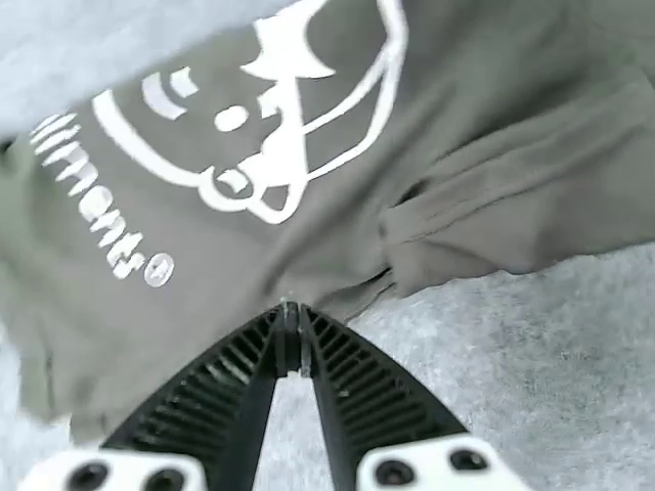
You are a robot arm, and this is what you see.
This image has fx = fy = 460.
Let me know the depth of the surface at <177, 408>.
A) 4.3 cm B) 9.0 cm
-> B) 9.0 cm
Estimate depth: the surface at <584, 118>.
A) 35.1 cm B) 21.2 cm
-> B) 21.2 cm
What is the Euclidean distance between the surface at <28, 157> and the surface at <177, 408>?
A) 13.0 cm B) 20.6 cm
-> B) 20.6 cm
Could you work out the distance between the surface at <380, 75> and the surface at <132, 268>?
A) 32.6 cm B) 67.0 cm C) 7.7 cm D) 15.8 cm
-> D) 15.8 cm
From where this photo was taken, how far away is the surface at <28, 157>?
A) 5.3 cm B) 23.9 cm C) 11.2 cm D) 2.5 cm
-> B) 23.9 cm
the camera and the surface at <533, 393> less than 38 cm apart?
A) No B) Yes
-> B) Yes
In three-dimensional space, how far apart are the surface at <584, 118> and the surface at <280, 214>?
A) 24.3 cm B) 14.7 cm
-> B) 14.7 cm
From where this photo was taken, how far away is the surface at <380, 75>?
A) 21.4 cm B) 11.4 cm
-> A) 21.4 cm
